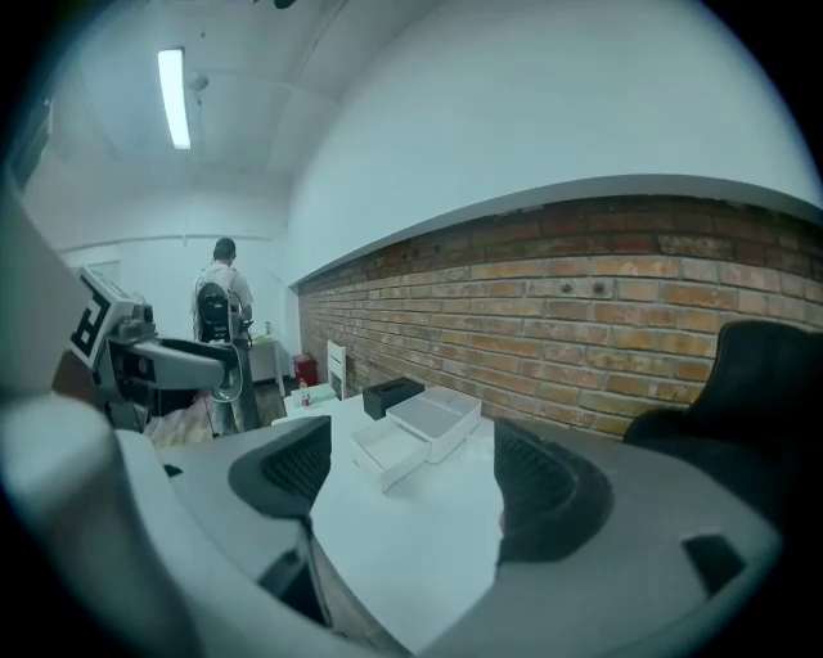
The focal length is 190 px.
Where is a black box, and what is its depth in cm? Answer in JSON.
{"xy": [395, 391], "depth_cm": 66.2}
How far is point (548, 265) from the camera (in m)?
0.457
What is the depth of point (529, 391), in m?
0.518
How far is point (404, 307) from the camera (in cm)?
89.5
